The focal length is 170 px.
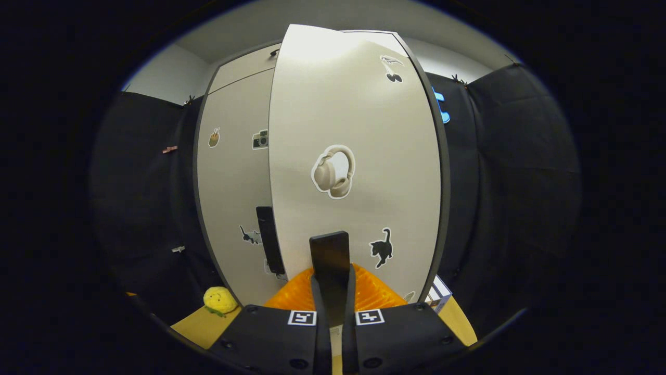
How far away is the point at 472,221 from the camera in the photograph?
61.8 centimetres

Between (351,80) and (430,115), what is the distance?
9.4cm

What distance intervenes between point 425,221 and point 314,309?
0.138 meters

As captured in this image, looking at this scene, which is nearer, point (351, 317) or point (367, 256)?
point (351, 317)

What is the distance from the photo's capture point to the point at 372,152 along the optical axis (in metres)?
0.137

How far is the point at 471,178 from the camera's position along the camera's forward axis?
598 mm

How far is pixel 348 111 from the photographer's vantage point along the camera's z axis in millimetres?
128

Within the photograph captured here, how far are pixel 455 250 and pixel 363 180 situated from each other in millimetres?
858

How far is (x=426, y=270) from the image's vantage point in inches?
6.35

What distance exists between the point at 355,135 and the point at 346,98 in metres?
0.040

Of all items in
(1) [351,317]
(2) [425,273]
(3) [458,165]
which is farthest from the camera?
(3) [458,165]

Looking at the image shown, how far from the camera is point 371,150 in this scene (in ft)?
0.447

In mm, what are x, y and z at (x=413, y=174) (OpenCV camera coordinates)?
(76, -19, 144)

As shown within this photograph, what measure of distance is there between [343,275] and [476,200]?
853 mm

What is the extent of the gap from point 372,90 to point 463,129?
0.782 m

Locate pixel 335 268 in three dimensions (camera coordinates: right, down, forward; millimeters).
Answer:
(1, 69, 120)

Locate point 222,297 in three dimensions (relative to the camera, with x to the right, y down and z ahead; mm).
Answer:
(-340, 367, 319)

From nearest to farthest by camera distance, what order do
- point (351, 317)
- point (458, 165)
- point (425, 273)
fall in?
point (351, 317)
point (425, 273)
point (458, 165)

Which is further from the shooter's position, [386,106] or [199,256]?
[199,256]

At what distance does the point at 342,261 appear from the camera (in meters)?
0.122

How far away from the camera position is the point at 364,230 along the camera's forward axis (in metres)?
0.143

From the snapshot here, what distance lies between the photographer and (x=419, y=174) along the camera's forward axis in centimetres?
14.6

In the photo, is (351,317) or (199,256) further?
(199,256)
